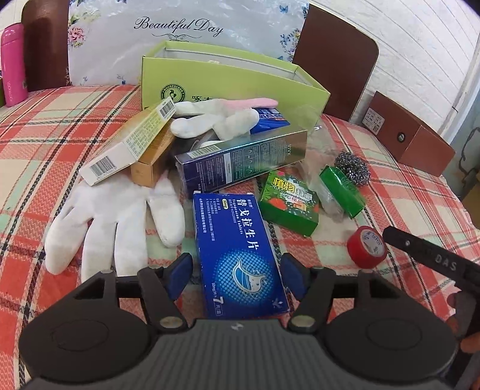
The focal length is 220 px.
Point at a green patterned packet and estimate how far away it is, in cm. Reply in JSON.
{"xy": [288, 206], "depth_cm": 20.4}
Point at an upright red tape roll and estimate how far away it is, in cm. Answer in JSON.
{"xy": [367, 247], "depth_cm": 18.6}
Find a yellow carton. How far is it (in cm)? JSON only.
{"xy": [129, 147], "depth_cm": 15.1}
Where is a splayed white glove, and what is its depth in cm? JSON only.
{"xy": [111, 219], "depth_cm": 16.0}
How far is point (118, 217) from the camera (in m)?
0.163
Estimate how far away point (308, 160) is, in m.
0.264
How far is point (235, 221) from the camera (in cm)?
17.8
